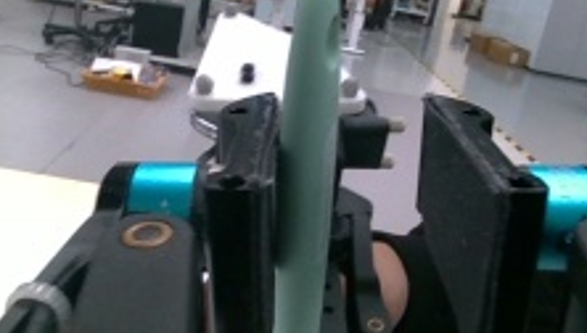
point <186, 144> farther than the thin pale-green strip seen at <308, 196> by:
233.1 centimetres
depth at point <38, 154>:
206.9 centimetres
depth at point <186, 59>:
345.1 centimetres
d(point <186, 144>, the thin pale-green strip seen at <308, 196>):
237.7 centimetres
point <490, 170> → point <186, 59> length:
350.2 centimetres
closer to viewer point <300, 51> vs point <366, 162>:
point <300, 51>
